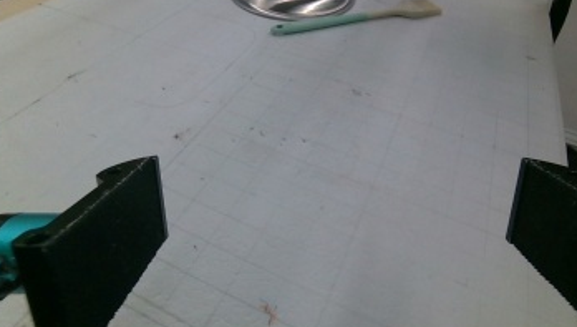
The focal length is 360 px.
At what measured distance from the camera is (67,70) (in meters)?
0.299

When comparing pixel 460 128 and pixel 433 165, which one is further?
pixel 460 128

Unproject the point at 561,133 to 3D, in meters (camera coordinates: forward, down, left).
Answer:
(0.275, -0.024, -0.216)

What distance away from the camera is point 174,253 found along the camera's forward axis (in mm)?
197

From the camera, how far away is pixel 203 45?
13.18 inches

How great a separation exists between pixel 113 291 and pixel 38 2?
424 mm

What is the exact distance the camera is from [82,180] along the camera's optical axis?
22.6 cm

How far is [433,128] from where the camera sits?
0.893 ft

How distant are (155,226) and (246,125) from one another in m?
0.179

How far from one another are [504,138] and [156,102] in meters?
0.269

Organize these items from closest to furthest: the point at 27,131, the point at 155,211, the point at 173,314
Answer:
the point at 155,211 < the point at 173,314 < the point at 27,131

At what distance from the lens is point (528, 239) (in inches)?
3.14

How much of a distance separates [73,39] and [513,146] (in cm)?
38.6

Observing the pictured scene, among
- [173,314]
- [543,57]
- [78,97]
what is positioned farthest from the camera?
[543,57]

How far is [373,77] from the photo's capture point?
1.025ft

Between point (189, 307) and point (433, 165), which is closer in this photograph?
point (189, 307)

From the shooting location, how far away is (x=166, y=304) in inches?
7.02

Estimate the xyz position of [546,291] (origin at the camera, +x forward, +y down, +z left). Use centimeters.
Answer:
(18.9, 6.9, -13.8)

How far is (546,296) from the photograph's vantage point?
0.616 feet

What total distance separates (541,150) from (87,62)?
1.225 ft

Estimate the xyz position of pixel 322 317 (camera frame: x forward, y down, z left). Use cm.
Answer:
(17.7, 7.5, -1.7)

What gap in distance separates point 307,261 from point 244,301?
39 millimetres

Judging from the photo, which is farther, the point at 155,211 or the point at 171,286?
the point at 171,286
